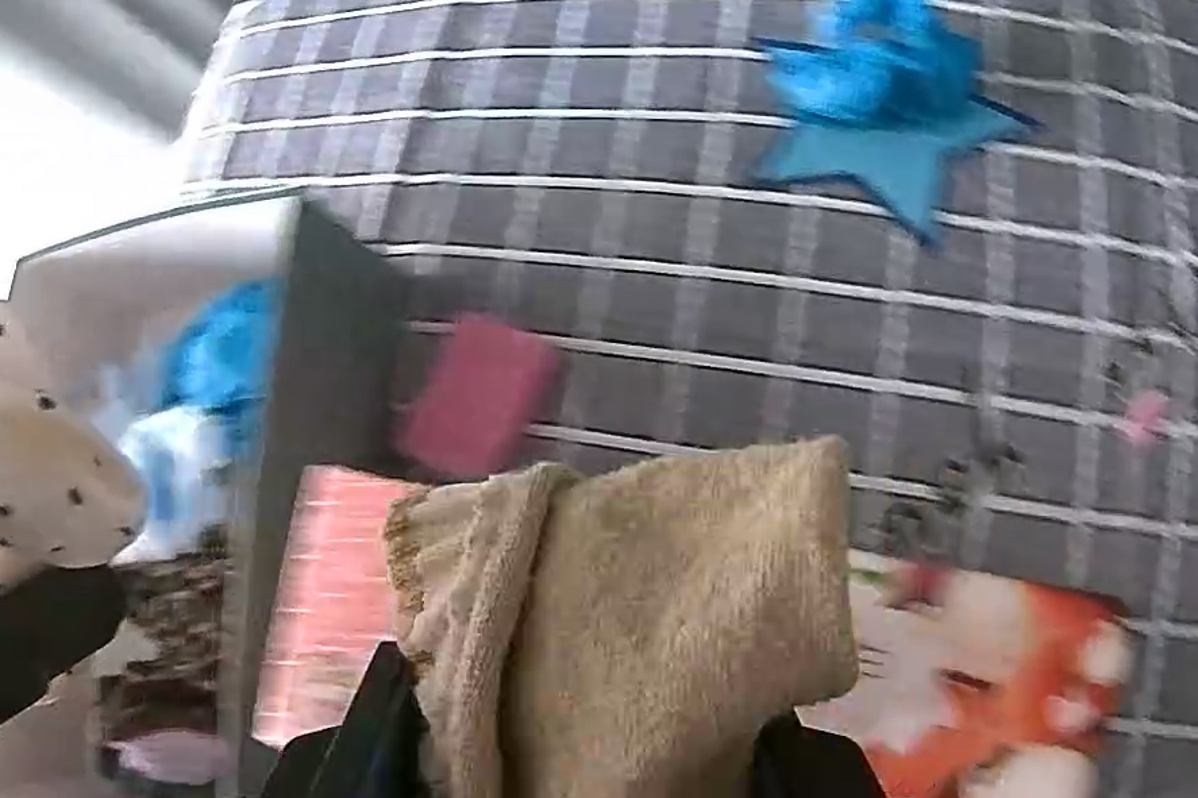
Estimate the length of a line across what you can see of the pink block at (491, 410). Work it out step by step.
Physical size ~ 5.0 cm
Opposite edges: (425, 379), (529, 428)
Size in the image = sqrt((529 - 425)**2 + (428 - 379)**2) = 115 px
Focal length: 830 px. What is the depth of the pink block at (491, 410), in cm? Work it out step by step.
Depth = focal length * physical size / size in the image = 830 * 5.0 / 115 = 36.1 cm
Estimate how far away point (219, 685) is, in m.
0.331
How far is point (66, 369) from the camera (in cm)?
40.0
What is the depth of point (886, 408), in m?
0.310
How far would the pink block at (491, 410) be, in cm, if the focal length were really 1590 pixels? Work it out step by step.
Depth = focal length * physical size / size in the image = 1590 * 5.0 / 115 = 69.1 cm
